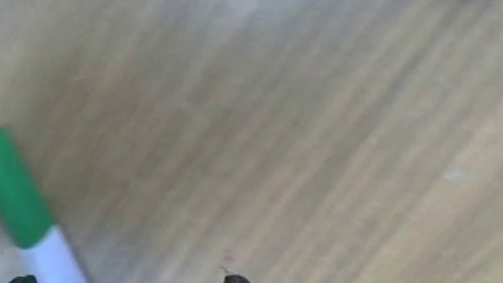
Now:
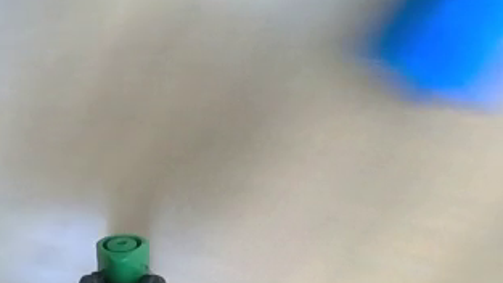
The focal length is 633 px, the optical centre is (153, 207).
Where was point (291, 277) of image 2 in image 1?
[349, 185]
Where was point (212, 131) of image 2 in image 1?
[278, 20]
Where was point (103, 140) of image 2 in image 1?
[166, 28]
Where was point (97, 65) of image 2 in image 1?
out of view
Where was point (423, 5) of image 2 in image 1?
out of view
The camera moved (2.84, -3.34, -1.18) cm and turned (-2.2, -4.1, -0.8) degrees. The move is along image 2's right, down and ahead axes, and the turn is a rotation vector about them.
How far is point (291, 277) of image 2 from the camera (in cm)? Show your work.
Match in image 1: (349, 185)
Lens distortion: small
Corrected for the turn = (349, 185) rotated by (2.2, 4.1, 0.8) degrees = (401, 163)
Disparity in y = 163 − 277 = -114 px
Pixels from centre = 163 − 207 = -44 px
Depth = (focal length × move down − pixels from centre × move ahead) ÷ disparity = (633 × (-3.34) − (-44) × (-1.18)) ÷ (-114) = (-2114.22 − 51.92) ÷ (-114) = -2166.14 ÷ (-114) = 19.0 cm
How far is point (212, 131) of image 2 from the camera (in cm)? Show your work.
Match in image 1: (278, 20)
Lens distortion: small
Corrected for the turn = (278, 20) rotated by (2.2, 4.1, 0.8) degrees = (331, -8)
Disparity in y = -8 − 131 = -139 px
Pixels from centre = -8 − 207 = -215 px
Depth = (focal length × move down − pixels from centre × move ahead) ÷ disparity = (633 × (-3.34) − (-215) × (-1.18)) ÷ (-139) = (-2114.22 − 253.7) ÷ (-139) = -2367.92 ÷ (-139) = 17.0 cm
